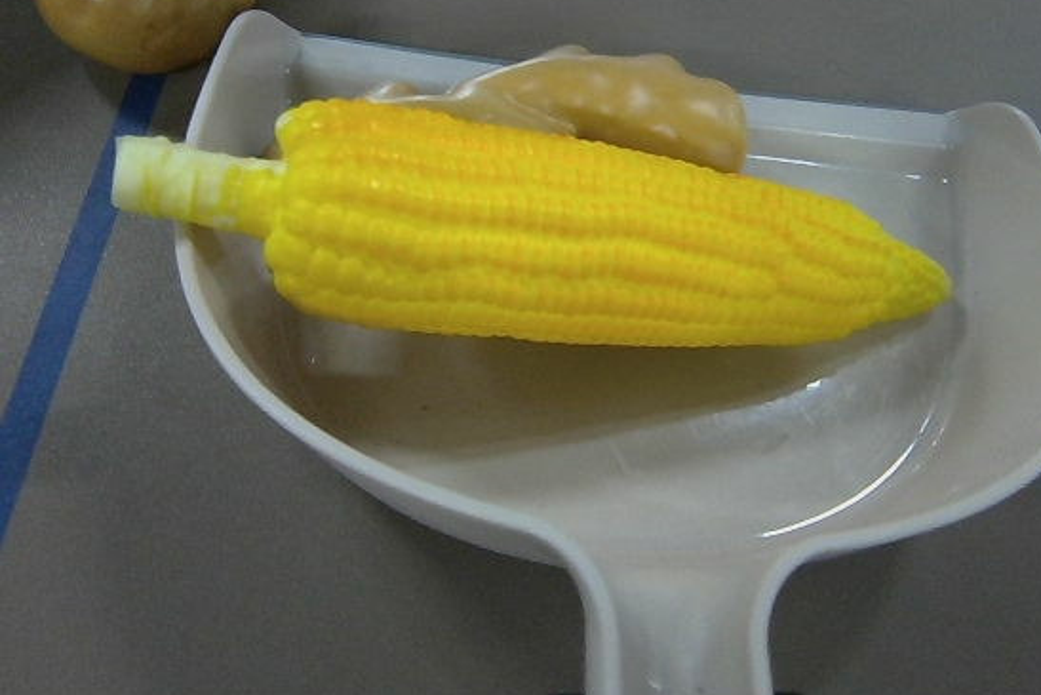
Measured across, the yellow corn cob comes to 47 millimeters.
